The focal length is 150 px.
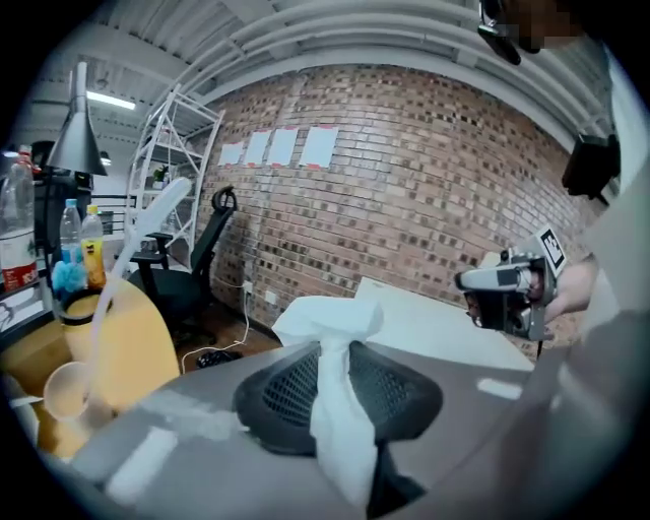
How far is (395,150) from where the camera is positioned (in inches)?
29.52

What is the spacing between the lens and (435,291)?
802mm

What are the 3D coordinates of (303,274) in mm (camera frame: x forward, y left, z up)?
(1040, 173, -71)

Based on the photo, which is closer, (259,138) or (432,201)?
(432,201)

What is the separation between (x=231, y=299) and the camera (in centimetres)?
130.2

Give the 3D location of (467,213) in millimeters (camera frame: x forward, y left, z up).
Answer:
(681, -799, 292)

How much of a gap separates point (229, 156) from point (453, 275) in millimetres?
2006

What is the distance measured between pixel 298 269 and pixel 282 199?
0.506 metres

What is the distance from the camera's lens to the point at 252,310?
1.233m

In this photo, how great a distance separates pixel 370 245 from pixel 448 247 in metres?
0.460

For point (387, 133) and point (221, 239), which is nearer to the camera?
point (387, 133)

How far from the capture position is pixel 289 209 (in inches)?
39.48

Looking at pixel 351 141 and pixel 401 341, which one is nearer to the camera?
pixel 401 341

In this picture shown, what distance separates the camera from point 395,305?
1.948 ft

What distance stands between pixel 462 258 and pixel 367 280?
1.927 ft

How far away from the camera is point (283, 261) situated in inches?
42.15

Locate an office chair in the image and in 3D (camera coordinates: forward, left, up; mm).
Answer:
(203, 264), at (730, 705, -1)

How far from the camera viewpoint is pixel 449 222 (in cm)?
72.6

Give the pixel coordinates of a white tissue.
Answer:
(330,320)
